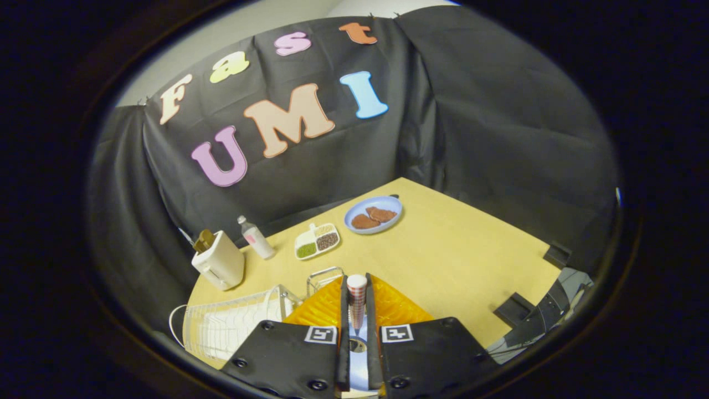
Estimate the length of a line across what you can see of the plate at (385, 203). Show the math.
True size: about 20.8 cm
Edges: (345, 224), (402, 205)
Size in pixels = sqrt((402 - 345)^2 + (224 - 205)^2) = 60 px
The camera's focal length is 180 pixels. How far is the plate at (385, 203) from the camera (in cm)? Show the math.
Distance = focal length * true size / size in pixels = 180 * 20.8 / 60 = 62.4 cm
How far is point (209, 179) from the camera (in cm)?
70.7
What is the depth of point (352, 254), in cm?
49.6
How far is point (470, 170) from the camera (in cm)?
80.4
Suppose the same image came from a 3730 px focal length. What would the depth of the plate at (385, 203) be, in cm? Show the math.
Distance = focal length * true size / size in pixels = 3730 * 20.8 / 60 = 1293.1 cm
